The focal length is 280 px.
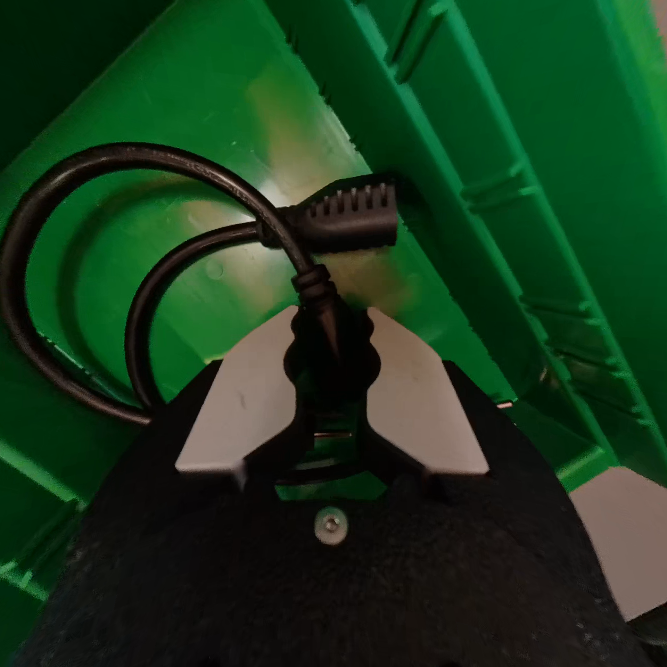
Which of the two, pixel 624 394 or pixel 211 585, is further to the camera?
pixel 624 394

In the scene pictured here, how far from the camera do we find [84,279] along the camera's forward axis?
14.0cm

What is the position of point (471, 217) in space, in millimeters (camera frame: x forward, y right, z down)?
(101, 50, -42)

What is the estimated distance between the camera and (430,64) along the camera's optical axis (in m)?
0.075

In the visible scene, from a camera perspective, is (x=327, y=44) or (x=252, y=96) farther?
(x=252, y=96)

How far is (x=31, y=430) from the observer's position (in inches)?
4.61

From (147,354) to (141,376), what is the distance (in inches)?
0.47

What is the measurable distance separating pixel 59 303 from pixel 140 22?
0.129m

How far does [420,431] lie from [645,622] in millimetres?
502

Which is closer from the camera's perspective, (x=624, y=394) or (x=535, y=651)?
(x=535, y=651)

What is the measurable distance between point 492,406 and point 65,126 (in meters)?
0.201

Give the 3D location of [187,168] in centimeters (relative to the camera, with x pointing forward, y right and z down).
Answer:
(10.5, -5.5, -6.2)

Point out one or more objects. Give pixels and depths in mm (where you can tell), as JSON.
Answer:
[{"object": "short black power cord", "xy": [43, 223]}, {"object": "green bin", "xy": [180, 108], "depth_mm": 125}]

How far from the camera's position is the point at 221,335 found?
15.4 centimetres

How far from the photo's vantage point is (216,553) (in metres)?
0.046

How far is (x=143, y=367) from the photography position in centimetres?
14.8

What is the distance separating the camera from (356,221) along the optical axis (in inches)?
4.49

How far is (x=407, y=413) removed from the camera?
74 mm
